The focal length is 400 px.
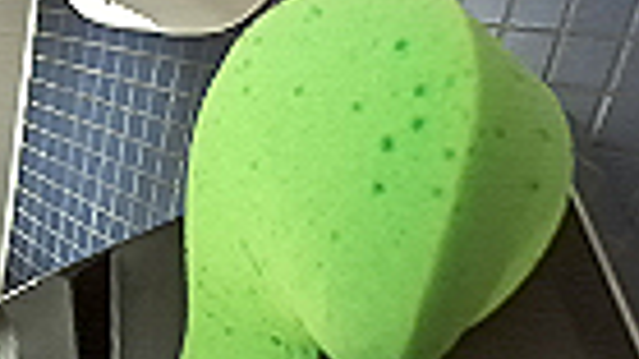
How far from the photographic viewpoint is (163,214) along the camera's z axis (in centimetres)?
68.9

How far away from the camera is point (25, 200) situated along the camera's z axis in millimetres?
891

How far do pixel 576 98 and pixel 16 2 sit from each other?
41.22 inches

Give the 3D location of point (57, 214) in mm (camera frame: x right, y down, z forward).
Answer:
(-579, 76, 836)

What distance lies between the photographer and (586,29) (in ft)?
1.387

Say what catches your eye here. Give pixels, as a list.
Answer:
- bright green sponge [370,191]

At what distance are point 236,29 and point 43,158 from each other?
583 millimetres

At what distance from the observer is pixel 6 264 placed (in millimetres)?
940

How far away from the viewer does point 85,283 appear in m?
0.395

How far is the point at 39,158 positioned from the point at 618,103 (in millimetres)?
1029

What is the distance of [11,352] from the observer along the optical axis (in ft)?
1.372

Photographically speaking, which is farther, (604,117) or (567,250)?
(604,117)

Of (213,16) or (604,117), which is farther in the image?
(213,16)

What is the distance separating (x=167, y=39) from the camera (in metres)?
0.666

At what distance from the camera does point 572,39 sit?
1.403 feet

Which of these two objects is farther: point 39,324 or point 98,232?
point 98,232

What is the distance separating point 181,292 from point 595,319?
0.306 metres

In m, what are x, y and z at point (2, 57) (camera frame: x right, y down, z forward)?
(-0.702, -0.271, 0.824)
